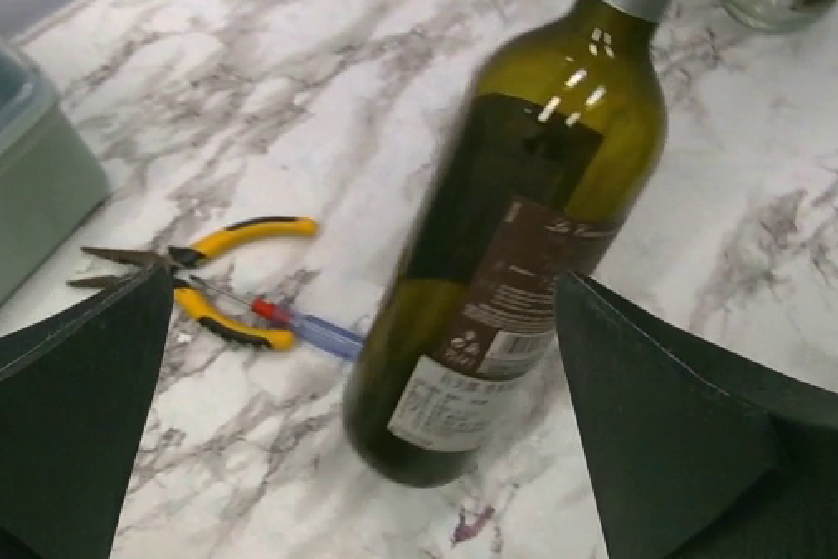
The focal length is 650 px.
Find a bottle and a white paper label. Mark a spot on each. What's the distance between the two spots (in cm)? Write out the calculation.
Bottle: pixel (553, 155), depth ≈ 21.3 cm
White paper label: pixel (445, 412), depth ≈ 25.9 cm
Difference in the image plane ≈ 10.4 cm
Depth difference = 25.9 - 21.3 = 4.6 cm
Straight-line distance = sqrt(difference in the image plane^2 + depth difference^2) = sqrt(10.4^2 + 4.6^2) = 11.4 cm
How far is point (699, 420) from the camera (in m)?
0.08
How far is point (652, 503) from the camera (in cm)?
9.5
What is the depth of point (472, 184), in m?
0.23
